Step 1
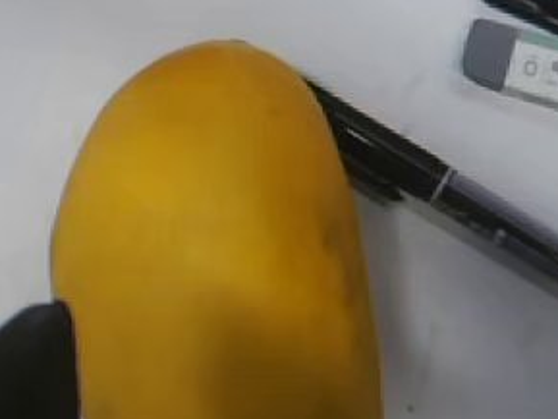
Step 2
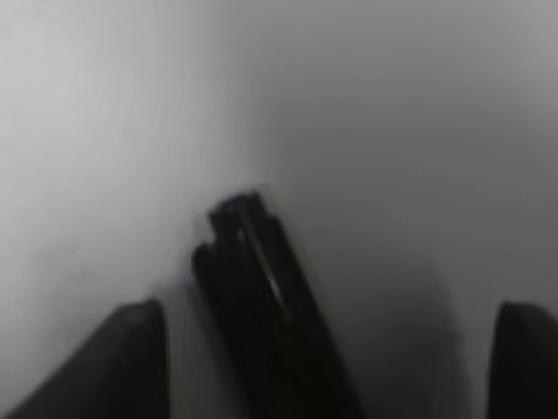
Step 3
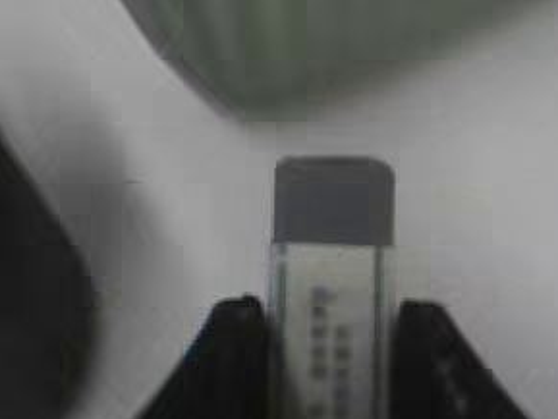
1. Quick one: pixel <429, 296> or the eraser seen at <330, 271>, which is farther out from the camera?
Pixel <429, 296>
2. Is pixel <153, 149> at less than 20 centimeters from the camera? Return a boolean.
False
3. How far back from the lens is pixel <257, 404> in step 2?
Around 13.3 centimeters
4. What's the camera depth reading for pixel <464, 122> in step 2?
Around 13.5 centimeters
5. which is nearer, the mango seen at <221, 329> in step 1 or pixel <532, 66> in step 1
The mango seen at <221, 329> in step 1
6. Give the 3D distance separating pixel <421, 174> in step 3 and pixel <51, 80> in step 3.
Around 11.4 centimeters
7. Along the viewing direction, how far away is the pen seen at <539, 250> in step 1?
Around 22.5 centimeters
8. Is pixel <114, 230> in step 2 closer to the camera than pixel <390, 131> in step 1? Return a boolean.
True
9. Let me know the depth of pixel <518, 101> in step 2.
Around 13.5 centimeters
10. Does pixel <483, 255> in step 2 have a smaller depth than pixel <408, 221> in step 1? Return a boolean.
True
